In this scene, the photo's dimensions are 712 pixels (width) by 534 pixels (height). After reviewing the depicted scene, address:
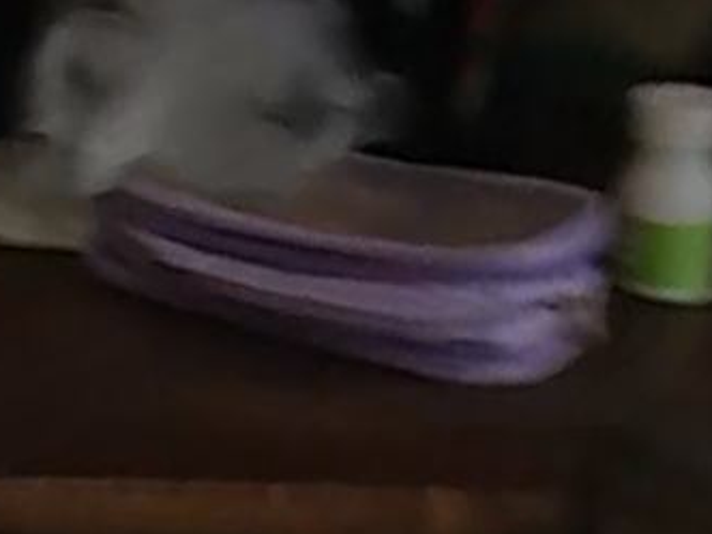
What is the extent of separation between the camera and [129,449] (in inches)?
25.50

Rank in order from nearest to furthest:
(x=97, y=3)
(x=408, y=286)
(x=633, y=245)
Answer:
(x=408, y=286), (x=633, y=245), (x=97, y=3)

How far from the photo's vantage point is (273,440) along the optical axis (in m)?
0.617

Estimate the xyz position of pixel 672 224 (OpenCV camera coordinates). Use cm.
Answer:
(12.7, -1.7, 59.7)

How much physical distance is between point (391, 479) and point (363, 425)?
46 millimetres

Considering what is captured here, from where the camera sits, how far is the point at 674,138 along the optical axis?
585mm

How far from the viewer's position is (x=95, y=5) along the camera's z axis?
680 mm

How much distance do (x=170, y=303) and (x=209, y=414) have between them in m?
0.059

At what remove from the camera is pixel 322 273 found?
547mm

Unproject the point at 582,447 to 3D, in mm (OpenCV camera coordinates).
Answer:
(97, 78, 631)

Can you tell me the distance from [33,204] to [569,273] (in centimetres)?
26.0

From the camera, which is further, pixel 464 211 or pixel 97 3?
pixel 97 3

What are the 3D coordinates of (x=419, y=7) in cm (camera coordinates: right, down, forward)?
(2.8, -11.6, 65.0)

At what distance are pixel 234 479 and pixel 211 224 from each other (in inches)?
5.38

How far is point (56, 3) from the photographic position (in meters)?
0.677

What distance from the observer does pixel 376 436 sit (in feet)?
1.965

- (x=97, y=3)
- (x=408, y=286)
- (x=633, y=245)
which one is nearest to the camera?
(x=408, y=286)

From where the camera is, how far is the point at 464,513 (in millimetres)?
657

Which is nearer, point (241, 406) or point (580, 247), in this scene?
point (580, 247)

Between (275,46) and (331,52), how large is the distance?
26 millimetres

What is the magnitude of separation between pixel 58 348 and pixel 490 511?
209 mm

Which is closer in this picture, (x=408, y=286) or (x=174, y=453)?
(x=408, y=286)

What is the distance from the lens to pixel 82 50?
68.3cm
